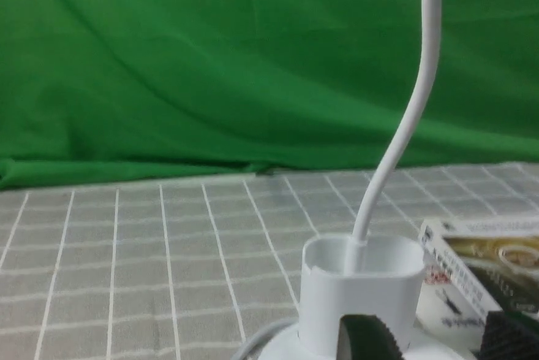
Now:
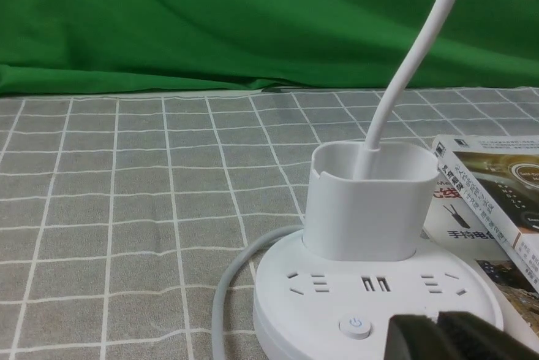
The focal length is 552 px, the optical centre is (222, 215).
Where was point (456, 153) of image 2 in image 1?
[444, 238]
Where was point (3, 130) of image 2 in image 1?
[7, 226]
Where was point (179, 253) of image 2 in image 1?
[177, 351]
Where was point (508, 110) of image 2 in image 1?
[494, 187]
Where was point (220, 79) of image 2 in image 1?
[215, 164]
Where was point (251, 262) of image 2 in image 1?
[249, 359]
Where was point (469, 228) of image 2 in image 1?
[461, 315]
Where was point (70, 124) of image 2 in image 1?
[71, 217]
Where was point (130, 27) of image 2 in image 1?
[128, 120]
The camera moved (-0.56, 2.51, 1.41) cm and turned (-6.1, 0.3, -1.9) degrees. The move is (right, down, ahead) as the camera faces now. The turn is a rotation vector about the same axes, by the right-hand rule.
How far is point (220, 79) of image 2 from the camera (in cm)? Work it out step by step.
Same point in image 1: (215, 164)
Lens distortion: small
With the camera's turn undone = (215, 164) rotated by (6.1, -0.3, 1.9) degrees = (215, 104)
Shift in y = 104 - 79 = 25 px
Pixels from centre = 104 - 215 = -111 px
Depth = (focal length * move down - pixels from centre * move ahead) / shift = (552 * 2.51 - (-111) * 1.41) / 25 = (1385.52 - (-156.51)) / 25 = 1542.03 / 25 = 61.7 cm
